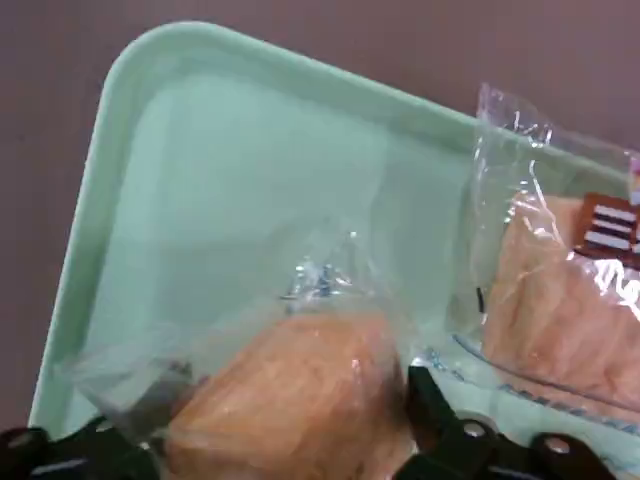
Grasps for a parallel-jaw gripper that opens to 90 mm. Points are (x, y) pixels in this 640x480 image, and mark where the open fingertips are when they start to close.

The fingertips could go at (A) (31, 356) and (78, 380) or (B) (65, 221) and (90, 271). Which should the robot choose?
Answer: A

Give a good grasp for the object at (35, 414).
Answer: [[47, 259], [101, 279]]

